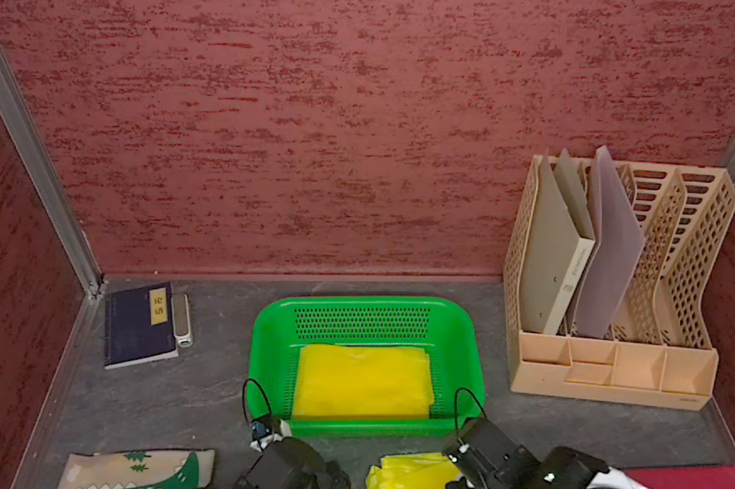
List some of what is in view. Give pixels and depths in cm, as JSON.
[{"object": "beige file organizer", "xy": [610, 269], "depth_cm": 101.5}, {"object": "dark blue book", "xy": [138, 327], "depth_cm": 113.5}, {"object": "grey purple folder", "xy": [621, 231], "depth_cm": 95.1}]
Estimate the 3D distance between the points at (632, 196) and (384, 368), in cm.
50.8
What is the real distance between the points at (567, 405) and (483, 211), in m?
0.391
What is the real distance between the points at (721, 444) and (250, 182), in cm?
94.2
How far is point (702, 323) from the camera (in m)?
1.056
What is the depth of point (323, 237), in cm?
118.8
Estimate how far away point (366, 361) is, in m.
1.085
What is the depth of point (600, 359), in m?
1.040
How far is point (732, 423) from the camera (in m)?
1.069
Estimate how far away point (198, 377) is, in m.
1.080
